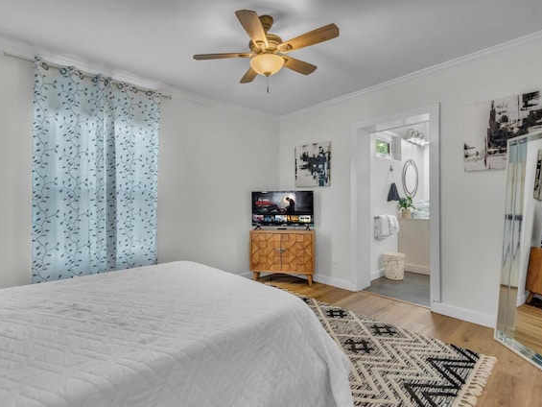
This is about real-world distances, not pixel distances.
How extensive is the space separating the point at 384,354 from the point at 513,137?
2113 millimetres

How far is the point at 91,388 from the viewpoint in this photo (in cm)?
81

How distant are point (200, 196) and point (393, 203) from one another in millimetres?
3238

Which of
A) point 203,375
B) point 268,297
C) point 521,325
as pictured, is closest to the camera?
point 203,375

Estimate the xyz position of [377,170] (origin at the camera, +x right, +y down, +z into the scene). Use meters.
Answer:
(1.67, -0.52, 4.56)

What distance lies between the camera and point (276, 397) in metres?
1.15

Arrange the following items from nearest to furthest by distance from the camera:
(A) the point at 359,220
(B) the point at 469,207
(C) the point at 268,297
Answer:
(C) the point at 268,297 < (B) the point at 469,207 < (A) the point at 359,220

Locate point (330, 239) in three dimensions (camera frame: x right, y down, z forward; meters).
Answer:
(0.81, 0.50, 3.99)

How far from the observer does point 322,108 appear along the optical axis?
4.03 metres

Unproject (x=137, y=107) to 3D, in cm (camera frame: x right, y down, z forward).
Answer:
(-142, -101, 303)

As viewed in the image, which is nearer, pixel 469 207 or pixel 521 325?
pixel 521 325

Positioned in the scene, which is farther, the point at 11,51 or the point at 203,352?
the point at 11,51

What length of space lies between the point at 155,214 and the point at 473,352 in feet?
10.2

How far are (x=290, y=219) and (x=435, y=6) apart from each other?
2.75 meters

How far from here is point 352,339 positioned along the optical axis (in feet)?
7.75

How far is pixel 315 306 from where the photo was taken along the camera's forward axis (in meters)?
3.08

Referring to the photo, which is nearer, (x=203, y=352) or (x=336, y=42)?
(x=203, y=352)

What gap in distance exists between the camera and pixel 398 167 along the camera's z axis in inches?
200

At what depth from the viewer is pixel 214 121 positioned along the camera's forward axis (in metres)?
3.82

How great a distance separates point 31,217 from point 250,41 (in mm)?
2370

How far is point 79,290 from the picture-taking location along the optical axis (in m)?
1.63

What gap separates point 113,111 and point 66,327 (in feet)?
7.67

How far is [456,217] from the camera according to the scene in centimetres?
286
